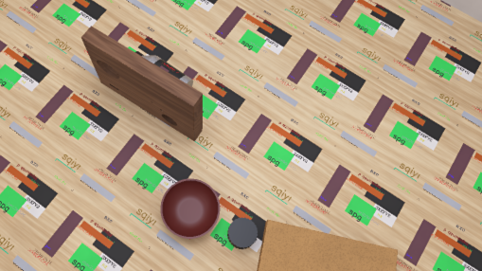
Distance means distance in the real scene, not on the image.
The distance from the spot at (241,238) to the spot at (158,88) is 28.5 centimeters.
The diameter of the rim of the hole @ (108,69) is 4.9 centimeters.
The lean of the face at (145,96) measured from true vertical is 0°.
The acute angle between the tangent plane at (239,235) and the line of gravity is 90°.
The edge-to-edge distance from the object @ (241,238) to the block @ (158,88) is 16.1 centimeters.
